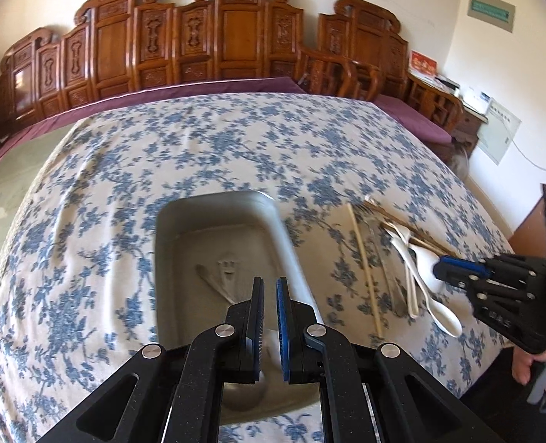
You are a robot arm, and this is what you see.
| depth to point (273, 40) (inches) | 40.0 |
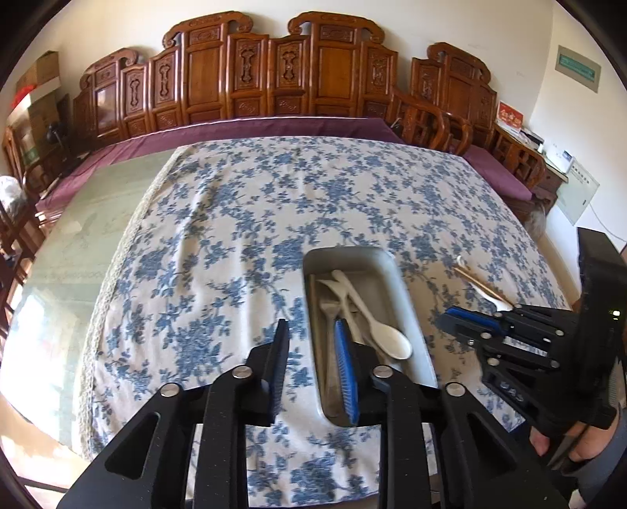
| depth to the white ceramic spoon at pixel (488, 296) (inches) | 12.9 |
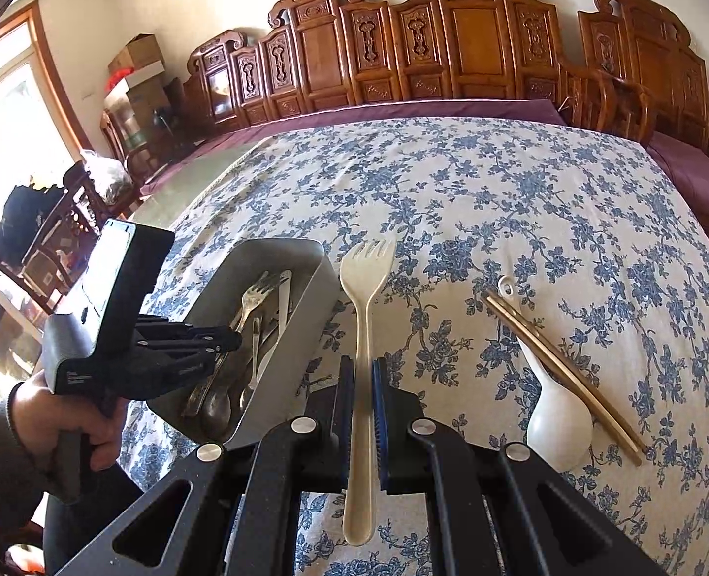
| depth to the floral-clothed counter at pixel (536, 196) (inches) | 13.3 |
